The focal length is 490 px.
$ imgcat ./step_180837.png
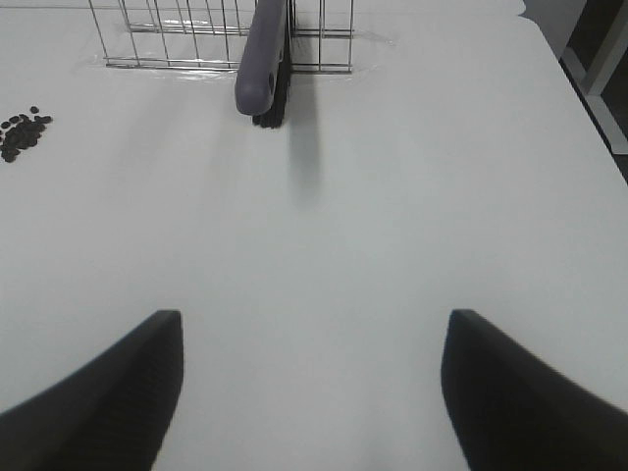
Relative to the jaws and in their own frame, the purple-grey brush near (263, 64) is 3.2 centimetres left, 4.8 centimetres up and 29.2 centimetres forward.
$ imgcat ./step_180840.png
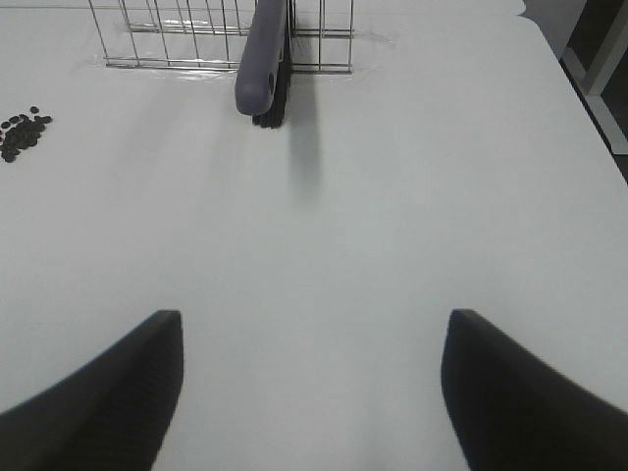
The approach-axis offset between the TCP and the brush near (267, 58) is 30.4 centimetres.
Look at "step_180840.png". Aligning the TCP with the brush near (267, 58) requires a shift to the left.
